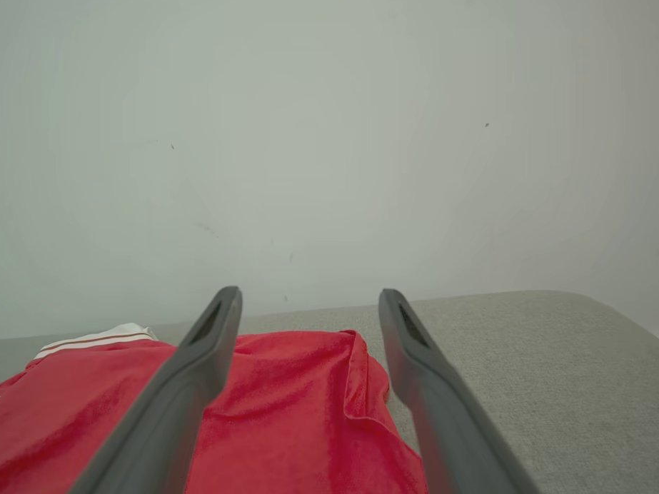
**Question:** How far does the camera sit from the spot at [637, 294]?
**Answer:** 26.8 inches

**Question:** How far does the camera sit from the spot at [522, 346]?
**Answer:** 13.1 inches

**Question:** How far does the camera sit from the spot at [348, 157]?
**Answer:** 25.2 inches

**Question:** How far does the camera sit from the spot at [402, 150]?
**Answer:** 24.8 inches

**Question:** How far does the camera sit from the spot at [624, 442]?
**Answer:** 8.7 inches

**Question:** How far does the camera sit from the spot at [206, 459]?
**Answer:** 8.7 inches

